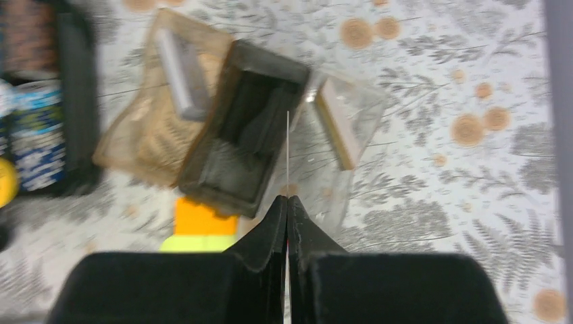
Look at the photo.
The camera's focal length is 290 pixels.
camera depth of pixel (413, 45) ... 35.8 centimetres
camera depth of pixel (165, 78) ... 33.0 centimetres
camera depth of pixel (517, 157) ... 36.0 centimetres
